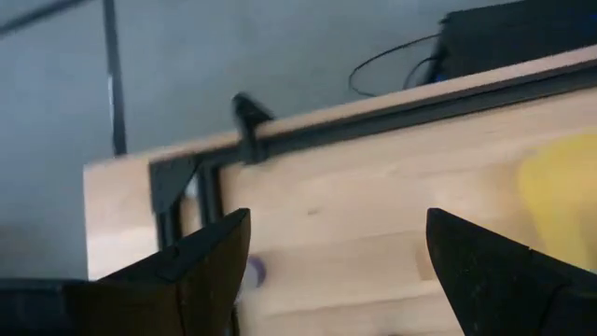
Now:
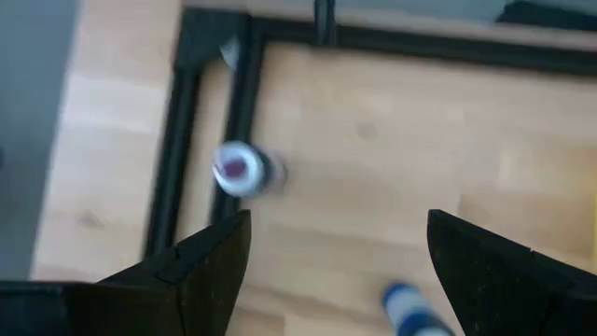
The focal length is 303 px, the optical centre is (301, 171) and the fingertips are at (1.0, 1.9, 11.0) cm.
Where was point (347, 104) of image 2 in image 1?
[293, 196]
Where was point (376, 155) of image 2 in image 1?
[330, 228]
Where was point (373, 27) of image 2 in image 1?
[288, 131]
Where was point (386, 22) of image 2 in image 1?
[297, 124]
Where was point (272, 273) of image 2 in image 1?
out of view
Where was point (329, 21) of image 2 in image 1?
[253, 138]
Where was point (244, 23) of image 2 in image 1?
[193, 160]
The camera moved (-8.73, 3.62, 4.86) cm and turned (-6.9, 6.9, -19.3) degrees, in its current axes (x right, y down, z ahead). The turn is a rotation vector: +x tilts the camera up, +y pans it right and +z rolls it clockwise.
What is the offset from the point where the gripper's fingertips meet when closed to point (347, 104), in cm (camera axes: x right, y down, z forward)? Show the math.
Match in image 1: (293, 196)
Lens distortion: small
Without the rotation = (293, 196) rotated by (6.9, -6.9, 19.3) degrees = (255, 150)
Parallax in x = 255 - 347 = -92 px
Pixels from centre = 255 - 301 = -46 px
Depth = (focal length · move right - pixels from centre · move ahead) / parallax = (303 · (-8.73) - (-46) · 4.86) / (-92) = (-2645.19 - (-223.56)) / (-92) = -2421.63 / (-92) = 26.3 cm
Right of the camera = (x - centre x) · depth / focal length = (347 - 301) · 26.3 / 303 = 4.0 cm
Down from the camera = (y - centre y) · depth / focal length = (104 - 171) · 26.3 / 303 = -5.8 cm
From the fingertips = (right, down, depth) - fingertips = (4.0, -5.8, 26.3) - (1.0, 1.9, 11.0) = (3.0, -7.7, 15.3) cm
Between the fingers? no
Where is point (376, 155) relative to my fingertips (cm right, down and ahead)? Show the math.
Match in image 1: (330, 228)
Lens distortion: small
Without the rotation = (330, 228) rotated by (6.9, -6.9, 19.3) degrees = (280, 192)
Parallax in x = 280 - 376 = -96 px
Pixels from centre = 280 - 301 = -21 px
Depth = (focal length · move right - pixels from centre · move ahead) / parallax = (303 · (-8.73) - (-21) · 4.86) / (-96) = (-2645.19 - (-102.06)) / (-96) = -2543.13 / (-96) = 26.5 cm
Right of the camera = (x - centre x) · depth / focal length = (376 - 301) · 26.5 / 303 = 6.6 cm
Down from the camera = (y - centre y) · depth / focal length = (155 - 171) · 26.5 / 303 = -1.4 cm
From the fingertips = (right, down, depth) - fingertips = (6.6, -1.4, 26.5) - (1.0, 1.9, 11.0) = (5.6, -3.3, 15.5) cm
Between the fingers? no
